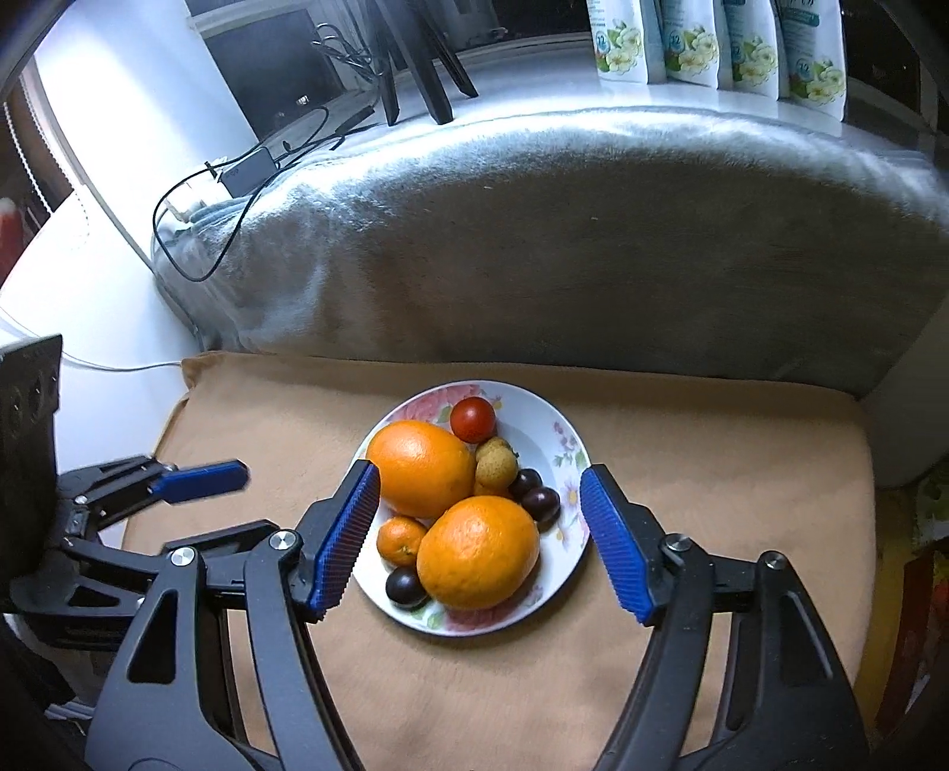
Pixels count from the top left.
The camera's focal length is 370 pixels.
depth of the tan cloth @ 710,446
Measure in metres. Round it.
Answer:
about 0.21 metres
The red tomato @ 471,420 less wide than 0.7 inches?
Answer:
no
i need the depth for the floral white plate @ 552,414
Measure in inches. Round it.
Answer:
about 9 inches
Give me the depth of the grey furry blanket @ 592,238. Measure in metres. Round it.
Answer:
about 0.18 metres
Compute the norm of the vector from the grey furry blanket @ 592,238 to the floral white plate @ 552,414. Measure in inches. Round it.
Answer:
about 5 inches
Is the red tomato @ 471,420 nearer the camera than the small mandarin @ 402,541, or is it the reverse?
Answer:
the small mandarin
